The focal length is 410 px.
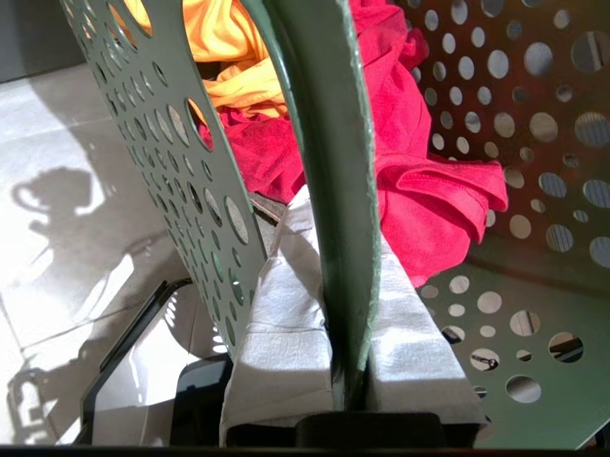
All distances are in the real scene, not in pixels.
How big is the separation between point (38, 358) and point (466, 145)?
62.9 cm

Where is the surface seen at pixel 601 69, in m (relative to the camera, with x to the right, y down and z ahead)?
(0.143, -0.077, 0.203)

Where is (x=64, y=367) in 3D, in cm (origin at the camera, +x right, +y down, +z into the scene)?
(-35.5, 20.5, 58.7)

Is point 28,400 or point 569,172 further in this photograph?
point 28,400

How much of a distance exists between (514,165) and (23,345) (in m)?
0.65

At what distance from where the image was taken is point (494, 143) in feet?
0.87

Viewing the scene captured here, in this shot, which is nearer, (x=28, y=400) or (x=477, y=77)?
(x=477, y=77)

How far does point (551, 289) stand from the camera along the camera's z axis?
0.25 meters

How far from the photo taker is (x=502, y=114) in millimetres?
255

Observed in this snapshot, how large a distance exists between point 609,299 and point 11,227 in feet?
2.22

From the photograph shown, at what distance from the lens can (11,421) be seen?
22.36 inches

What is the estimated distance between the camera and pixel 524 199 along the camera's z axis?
0.843 ft

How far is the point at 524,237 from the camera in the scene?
0.866ft

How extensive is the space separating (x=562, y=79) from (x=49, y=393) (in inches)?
27.68

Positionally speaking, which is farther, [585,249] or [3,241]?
[3,241]

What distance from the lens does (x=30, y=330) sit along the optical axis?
57.3 cm

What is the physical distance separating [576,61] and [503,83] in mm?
41

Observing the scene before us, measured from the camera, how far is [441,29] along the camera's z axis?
0.873 ft

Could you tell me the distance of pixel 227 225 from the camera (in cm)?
15.2

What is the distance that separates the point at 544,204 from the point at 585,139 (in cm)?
4.3

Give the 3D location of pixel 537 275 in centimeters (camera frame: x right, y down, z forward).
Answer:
(14.4, 2.9, 26.0)
